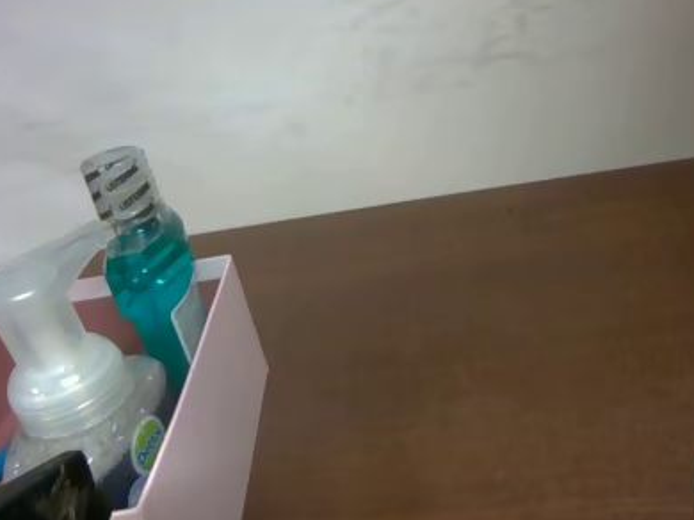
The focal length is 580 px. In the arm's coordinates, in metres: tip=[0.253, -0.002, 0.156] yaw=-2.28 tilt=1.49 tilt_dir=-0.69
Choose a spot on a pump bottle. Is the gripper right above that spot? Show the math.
Pump bottle: pixel (66, 380)
Going straight down, the gripper lands: below the image
Offset right in the image ~ -0.124 m
Offset up in the image ~ 0.100 m
Image right, in the arm's axes = (cos(yaw), sin(yaw)) = (cos(-2.28), sin(-2.28)) = (-0.651, -0.759)
Image up, in the arm's axes = (-sin(yaw), cos(yaw)) = (0.759, -0.651)
Move = offset right * image right + offset up * image up = -0.124 * (-0.651, -0.759) + 0.100 * (0.759, -0.651) = (0.157, 0.029) m
Goal = tip + move = (0.253, -0.002) + (0.157, 0.029) = (0.410, 0.027) m
Length of the move = sqrt(0.157**2 + 0.029**2) = 0.160 m
Lined up (within 0.02 m)? 0.160 >= 0.02, so no
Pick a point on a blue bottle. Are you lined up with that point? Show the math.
Blue bottle: pixel (148, 273)
Going straight down, the gripper lands: below the image
Offset right in the image ~ -0.122 m
Offset up in the image ~ 0.182 m
Image right, in the arm's axes = (cos(yaw), sin(yaw)) = (cos(-2.28), sin(-2.28)) = (-0.651, -0.759)
Image up, in the arm's axes = (-sin(yaw), cos(yaw)) = (0.759, -0.651)
Move = offset right * image right + offset up * image up = -0.122 * (-0.651, -0.759) + 0.182 * (0.759, -0.651) = (0.218, -0.026) m
Goal = tip + move = (0.253, -0.002) + (0.218, -0.026) = (0.471, -0.028) m
Length of the move = sqrt(0.218**2 + (-0.026)**2) = 0.220 m
Lined up (within 0.02 m)? 0.220 >= 0.02, so no
